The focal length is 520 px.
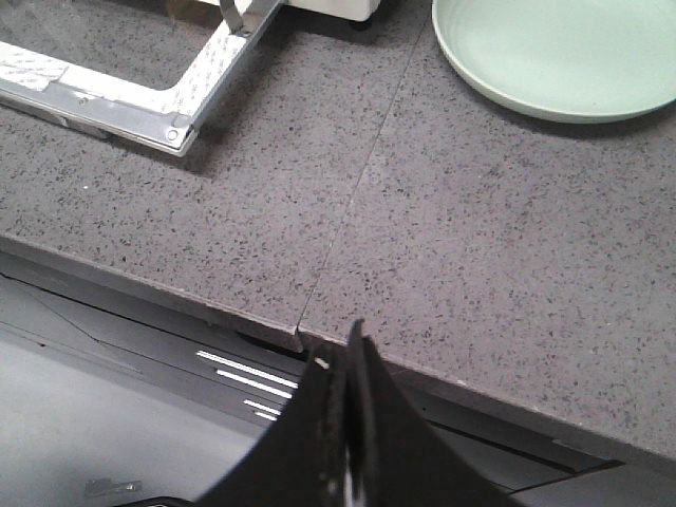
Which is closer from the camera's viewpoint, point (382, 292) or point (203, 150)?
point (382, 292)

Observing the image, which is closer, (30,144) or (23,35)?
(30,144)

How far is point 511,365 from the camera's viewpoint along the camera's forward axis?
286mm

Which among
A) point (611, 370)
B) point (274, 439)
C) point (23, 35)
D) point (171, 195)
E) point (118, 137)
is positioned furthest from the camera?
point (23, 35)

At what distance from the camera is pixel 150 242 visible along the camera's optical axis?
33.6 cm

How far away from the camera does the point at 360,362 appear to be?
0.10 metres

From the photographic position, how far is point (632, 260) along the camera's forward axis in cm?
31.3

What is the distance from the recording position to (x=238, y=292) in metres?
0.32

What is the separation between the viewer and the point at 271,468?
2.73 inches

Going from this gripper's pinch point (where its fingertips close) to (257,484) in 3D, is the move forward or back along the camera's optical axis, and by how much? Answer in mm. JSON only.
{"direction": "back", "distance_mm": 51}

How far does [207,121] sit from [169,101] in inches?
1.66

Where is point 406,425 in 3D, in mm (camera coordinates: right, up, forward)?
(11, -28, 80)

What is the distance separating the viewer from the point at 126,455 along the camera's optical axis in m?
1.09

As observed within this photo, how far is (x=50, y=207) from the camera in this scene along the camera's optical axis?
0.35 metres

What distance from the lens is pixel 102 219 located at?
0.35 metres

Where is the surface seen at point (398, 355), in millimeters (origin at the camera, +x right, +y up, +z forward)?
(36, -64, 292)

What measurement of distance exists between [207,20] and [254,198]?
188mm

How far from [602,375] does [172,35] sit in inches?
15.67

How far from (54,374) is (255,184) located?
3.504ft

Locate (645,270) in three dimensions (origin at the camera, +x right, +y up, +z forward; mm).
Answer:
(183, -17, 309)

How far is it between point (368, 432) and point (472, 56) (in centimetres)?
37.1

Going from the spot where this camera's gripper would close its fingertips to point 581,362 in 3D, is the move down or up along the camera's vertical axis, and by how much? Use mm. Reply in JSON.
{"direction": "down", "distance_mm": 34}

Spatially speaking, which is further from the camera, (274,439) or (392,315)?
(392,315)

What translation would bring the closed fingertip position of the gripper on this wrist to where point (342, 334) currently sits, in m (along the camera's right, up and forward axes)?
(0.002, -0.022, 0.184)

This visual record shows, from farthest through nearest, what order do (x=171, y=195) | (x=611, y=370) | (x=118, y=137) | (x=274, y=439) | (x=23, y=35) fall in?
(x=23, y=35) > (x=118, y=137) > (x=171, y=195) > (x=611, y=370) > (x=274, y=439)

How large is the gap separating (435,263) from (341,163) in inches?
3.85

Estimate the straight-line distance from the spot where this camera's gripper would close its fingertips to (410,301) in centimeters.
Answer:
19.6
